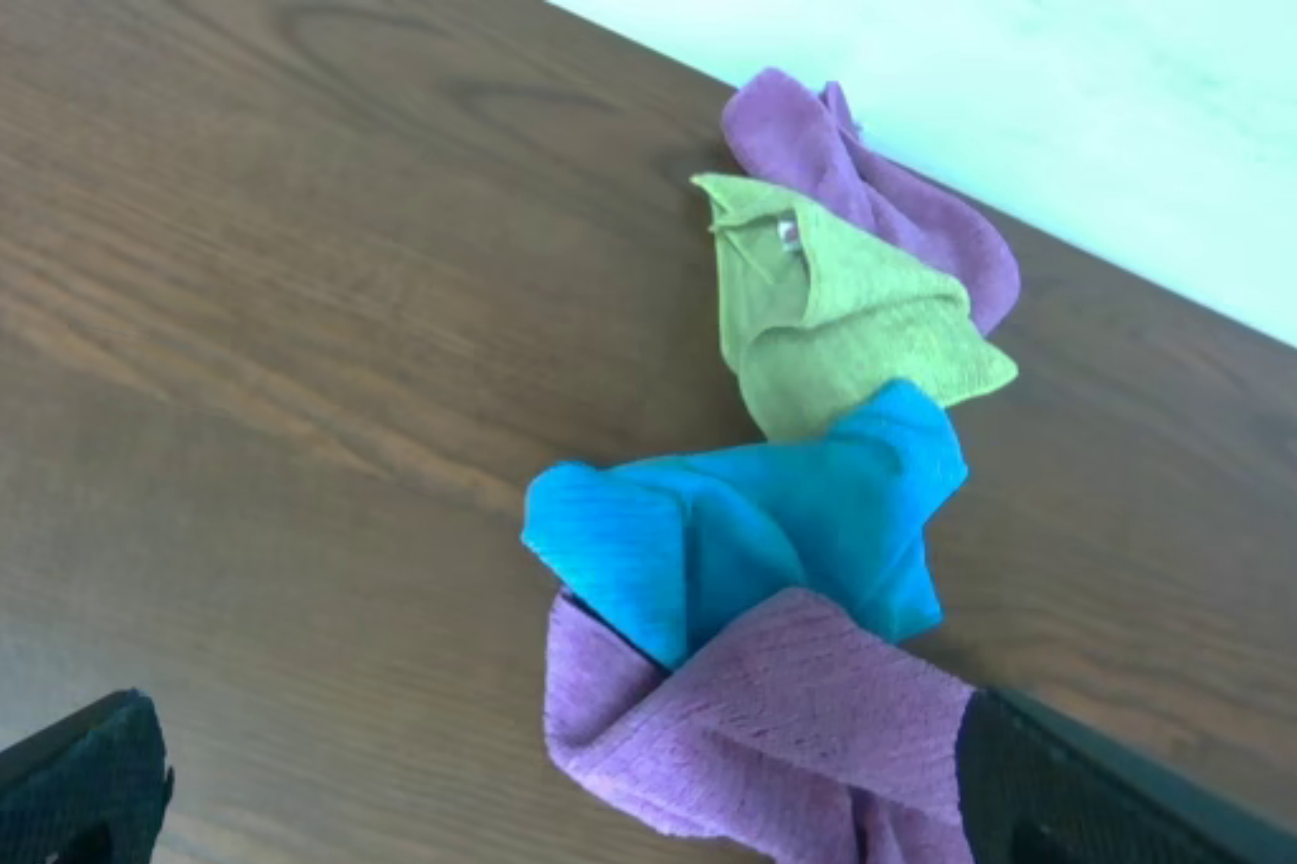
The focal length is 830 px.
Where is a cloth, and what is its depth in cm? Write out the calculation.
Pixel: (799, 150)
Edges: (739, 92), (1019, 283)
Size in pixels = √((1019 − 739)² + (283 − 92)²) = 339 px
Physical size ≈ 20.8 cm
Distance = focal length × physical size ÷ size in pixels = 830 × 20.8 ÷ 339 = 50.9 cm
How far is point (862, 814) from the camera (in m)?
0.361
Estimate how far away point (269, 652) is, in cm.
35.2
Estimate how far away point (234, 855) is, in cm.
32.2
